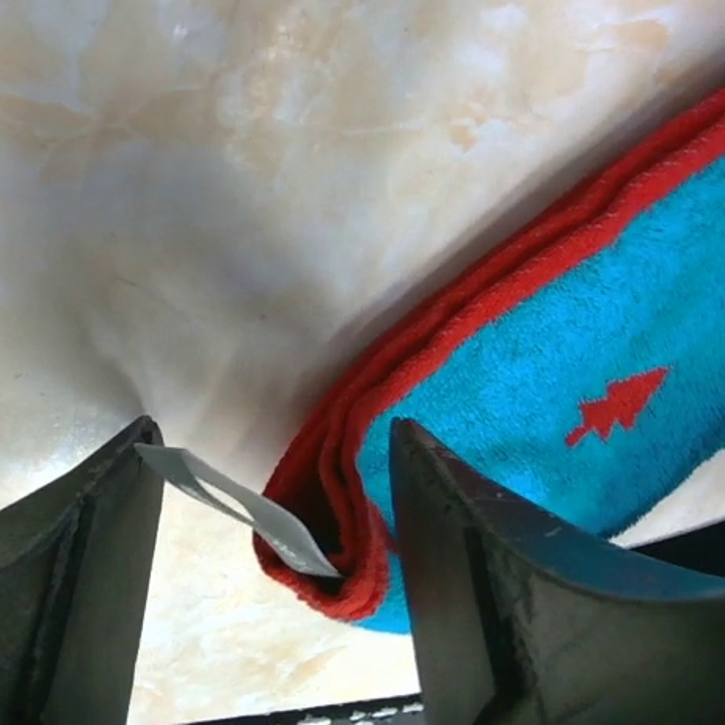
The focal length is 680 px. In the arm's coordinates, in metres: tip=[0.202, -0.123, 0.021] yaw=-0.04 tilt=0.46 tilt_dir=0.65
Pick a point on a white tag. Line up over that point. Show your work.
White tag: at (173, 462)
Going straight down, the gripper lands at: (252, 398)
Error right in the image ≈ -0.023 m
Error up in the image ≈ 0.002 m
Image right, in the arm's axes = (cos(yaw), sin(yaw)) = (cos(-0.04), sin(-0.04)) = (0.999, -0.040)
Image up, in the arm's axes = (-sin(yaw), cos(yaw)) = (0.040, 0.999)
Move = error right × image right + error up × image up = -0.023 × (0.999, -0.040) + 0.002 × (0.040, 0.999) = (-0.023, 0.003) m
New position = tip + move = (0.202, -0.123) + (-0.023, 0.003) = (0.179, -0.120) m
Length of the move = √((-0.023)² + 0.003²) = 0.023 m
Lined up already (within 0.02 m)? 0.023 ≥ 0.02, so no
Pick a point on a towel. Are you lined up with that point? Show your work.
Towel: at (714, 269)
Going straight down, the gripper lands at: (252, 398)
Error right in the image ≈ 0.123 m
Error up in the image ≈ 0.019 m
Image right, in the arm's axes = (cos(yaw), sin(yaw)) = (cos(-0.04), sin(-0.04)) = (0.999, -0.040)
Image up, in the arm's axes = (-sin(yaw), cos(yaw)) = (0.040, 0.999)
Move = error right × image right + error up × image up = 0.123 × (0.999, -0.040) + 0.019 × (0.040, 0.999) = (0.124, 0.014) m
New position = tip + move = (0.202, -0.123) + (0.124, 0.014) = (0.326, -0.109) m
Length of the move = √(0.124² + 0.014²) = 0.125 m
Lined up (within 0.02 m)? 0.125 ≥ 0.02, so no
